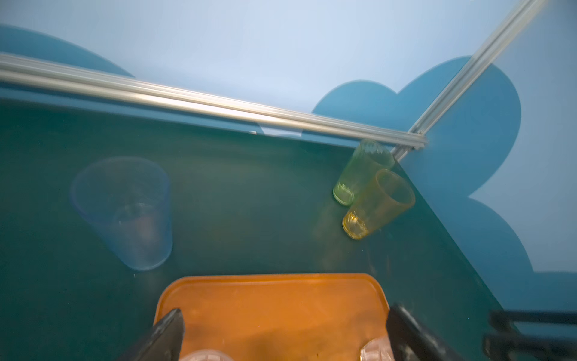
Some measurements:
(1) Is the fingertip distance to the frosted tumbler at (121,189) shorter than 100 mm? Reply YES or NO.
Solution: NO
(2) Is the fingertip distance to the orange tray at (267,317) shorter than 200 mm? Reply YES or NO.
Solution: NO
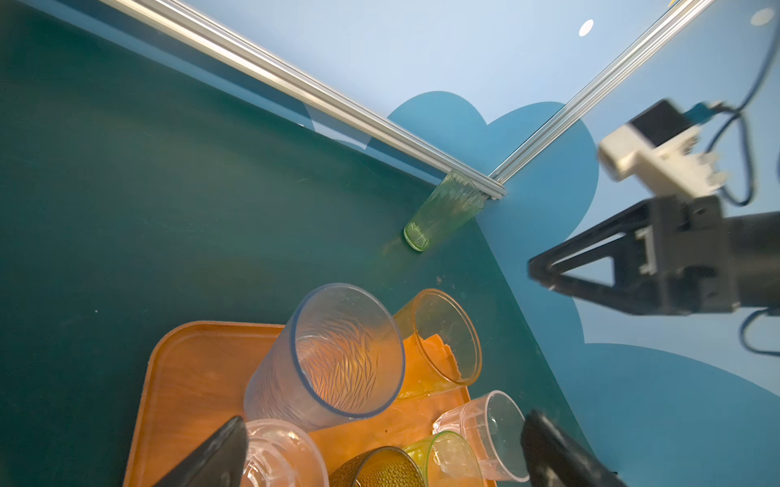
(3) Is the fingertip distance to the frosted tumbler at (467,420) shorter than 600 mm? Reply YES or NO.
Solution: YES
(4) Is the fingertip distance to the orange tray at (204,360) shorter than 400 mm? Reply YES or NO.
Solution: YES
